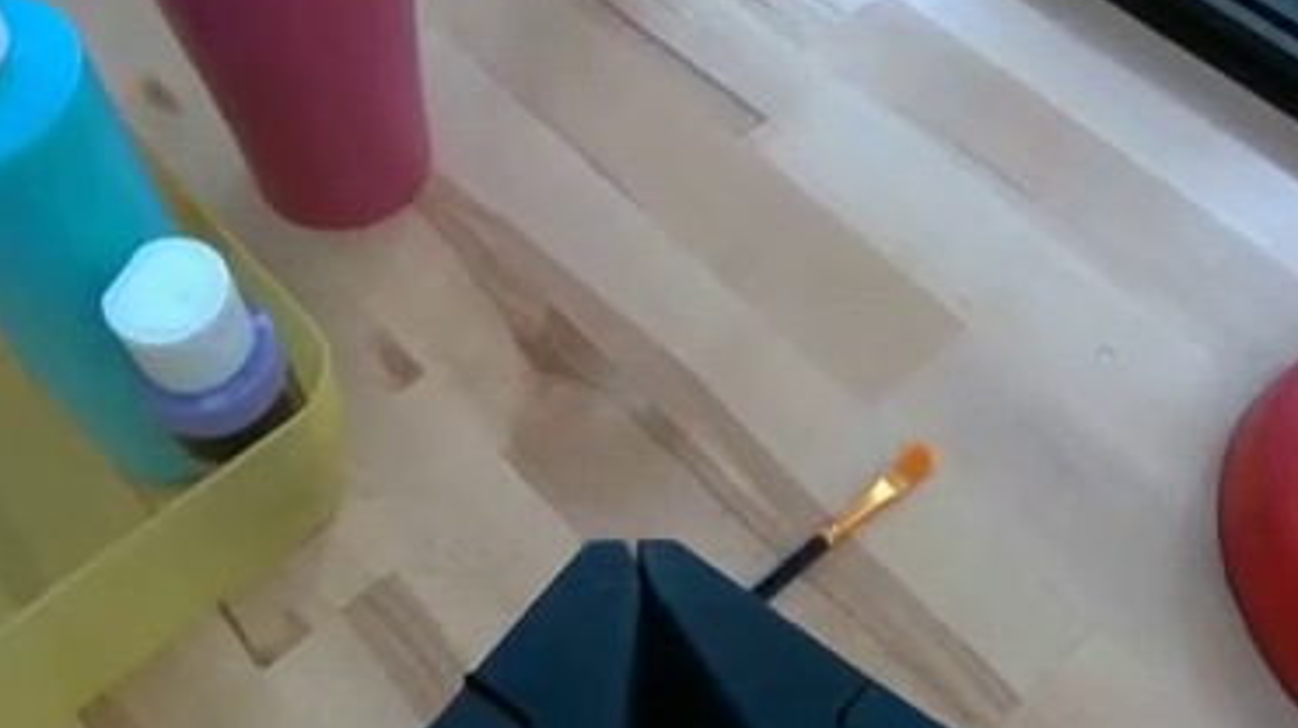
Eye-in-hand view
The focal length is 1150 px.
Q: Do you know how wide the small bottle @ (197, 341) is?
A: Approx. 1.1 inches.
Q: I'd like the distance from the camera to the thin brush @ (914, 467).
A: Approx. 12.4 inches.
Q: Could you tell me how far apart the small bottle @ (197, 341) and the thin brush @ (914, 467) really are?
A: Approx. 7.7 inches.
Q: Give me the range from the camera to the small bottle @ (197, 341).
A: Approx. 9.1 inches.
